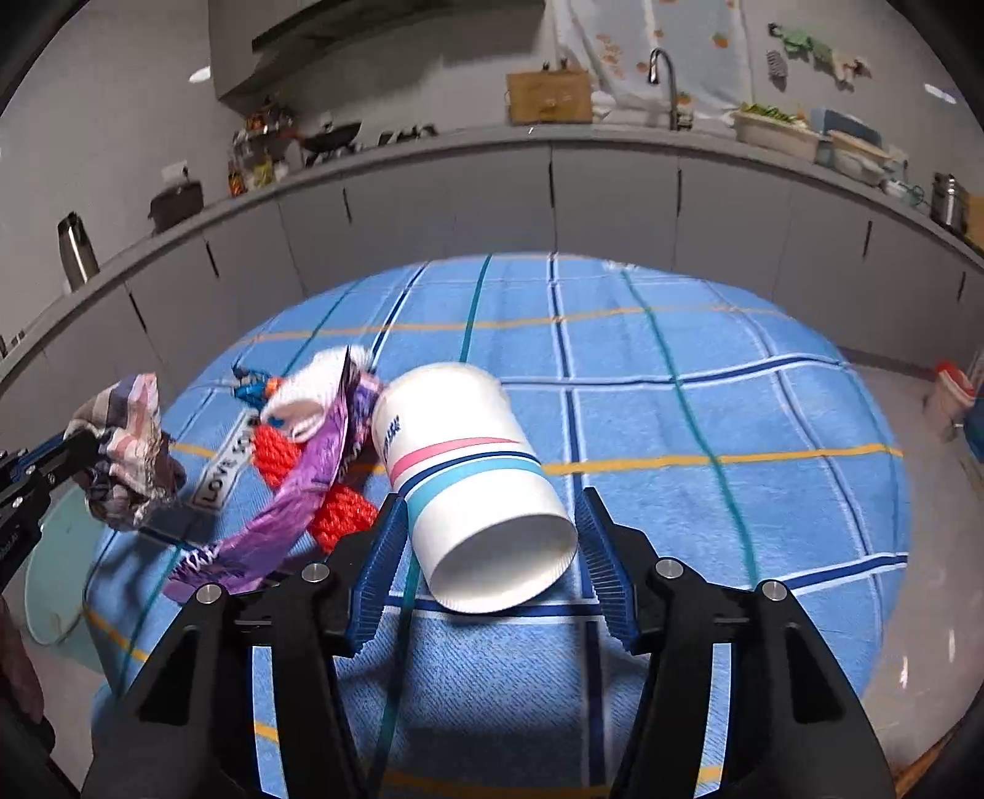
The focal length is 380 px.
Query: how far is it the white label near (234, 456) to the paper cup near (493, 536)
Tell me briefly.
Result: Straight line: 22.2 cm.
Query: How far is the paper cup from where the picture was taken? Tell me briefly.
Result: Approximately 10.6 cm.
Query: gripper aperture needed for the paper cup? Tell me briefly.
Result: Maybe 4.7 cm.
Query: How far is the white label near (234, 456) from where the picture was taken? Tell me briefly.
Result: The depth is 22.9 cm.
